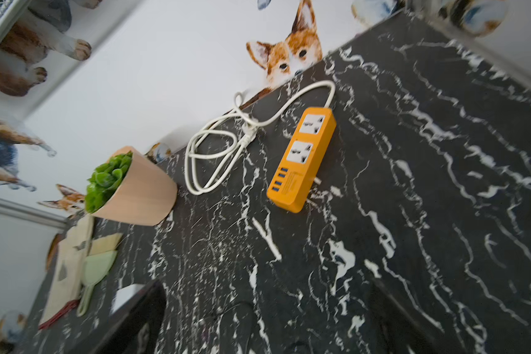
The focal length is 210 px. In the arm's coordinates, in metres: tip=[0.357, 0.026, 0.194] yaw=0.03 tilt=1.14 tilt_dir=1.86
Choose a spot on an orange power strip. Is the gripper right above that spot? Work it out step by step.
Orange power strip: at (302, 159)
Going straight down, the gripper lands at: (349, 311)
Offset right in the picture ~ -0.023 m
Offset up in the picture ~ 0.178 m
Picture right, in the arm's axes = (cos(yaw), sin(yaw)) = (cos(0.03), sin(0.03)) = (1.000, 0.030)
Picture up, in the arm's axes = (-sin(yaw), cos(yaw)) = (-0.030, 1.000)
Move = offset right * picture right + offset up * picture up = -0.023 * (1.000, 0.030) + 0.178 * (-0.030, 1.000) = (-0.028, 0.177) m
Target = tip + move = (0.357, 0.026) + (-0.028, 0.177) = (0.329, 0.203) m
Length of the move = sqrt((-0.028)**2 + 0.177**2) = 0.179 m
Lined up (within 0.02 m)? 0.179 >= 0.02, so no
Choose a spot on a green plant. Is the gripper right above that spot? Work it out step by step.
Green plant: at (107, 179)
Going straight down, the gripper lands at: (349, 311)
Offset right in the picture ~ -0.321 m
Offset up in the picture ~ 0.172 m
Picture right, in the arm's axes = (cos(yaw), sin(yaw)) = (cos(0.03), sin(0.03)) = (1.000, 0.030)
Picture up, in the arm's axes = (-sin(yaw), cos(yaw)) = (-0.030, 1.000)
Move = offset right * picture right + offset up * picture up = -0.321 * (1.000, 0.030) + 0.172 * (-0.030, 1.000) = (-0.326, 0.162) m
Target = tip + move = (0.357, 0.026) + (-0.326, 0.162) = (0.031, 0.188) m
Length of the move = sqrt((-0.326)**2 + 0.162**2) = 0.364 m
Lined up (within 0.02 m)? 0.364 >= 0.02, so no
